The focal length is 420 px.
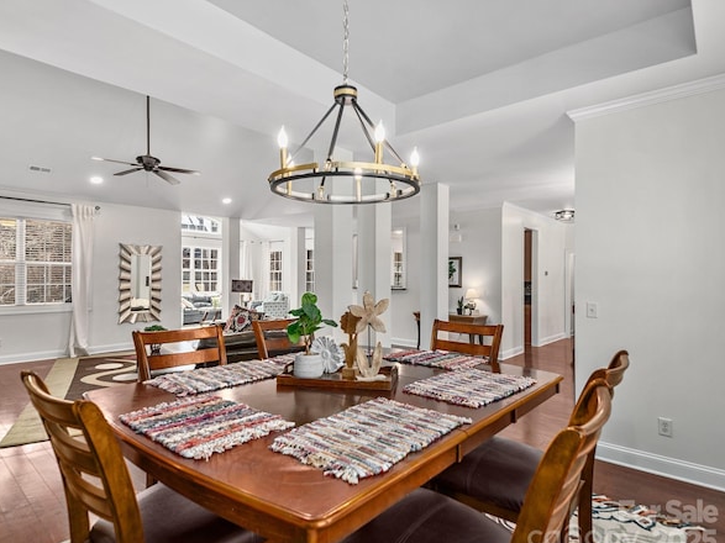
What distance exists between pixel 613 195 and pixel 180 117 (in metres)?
4.74

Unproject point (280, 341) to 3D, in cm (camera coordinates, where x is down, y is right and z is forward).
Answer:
(41, -47, 243)

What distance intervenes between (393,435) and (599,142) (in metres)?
2.78

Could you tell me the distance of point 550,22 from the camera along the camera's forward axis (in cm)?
245

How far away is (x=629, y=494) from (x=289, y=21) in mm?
3333

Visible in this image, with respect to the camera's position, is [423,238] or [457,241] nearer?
[423,238]

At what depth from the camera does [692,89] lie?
2.65 m

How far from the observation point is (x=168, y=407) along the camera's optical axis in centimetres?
139

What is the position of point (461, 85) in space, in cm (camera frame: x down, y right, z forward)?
(-138, 73, 318)

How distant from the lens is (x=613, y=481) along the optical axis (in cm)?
261

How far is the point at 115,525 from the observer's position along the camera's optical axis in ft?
3.16

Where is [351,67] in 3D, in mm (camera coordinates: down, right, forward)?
(-1399, -78, 2911)

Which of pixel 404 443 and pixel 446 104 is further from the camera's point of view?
pixel 446 104

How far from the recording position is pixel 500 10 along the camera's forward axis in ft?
7.68

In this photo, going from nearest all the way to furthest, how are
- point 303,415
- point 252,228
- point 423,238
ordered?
point 303,415 < point 423,238 < point 252,228

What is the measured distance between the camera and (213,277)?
37.1ft

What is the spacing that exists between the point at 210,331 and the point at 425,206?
12.4 ft

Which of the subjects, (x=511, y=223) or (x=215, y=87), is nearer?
(x=215, y=87)

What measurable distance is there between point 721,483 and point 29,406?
5.42 meters

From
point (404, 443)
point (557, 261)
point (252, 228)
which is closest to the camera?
point (404, 443)

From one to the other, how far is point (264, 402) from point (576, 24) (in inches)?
104

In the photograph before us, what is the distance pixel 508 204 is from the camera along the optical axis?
6650mm

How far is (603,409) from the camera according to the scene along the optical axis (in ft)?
3.11
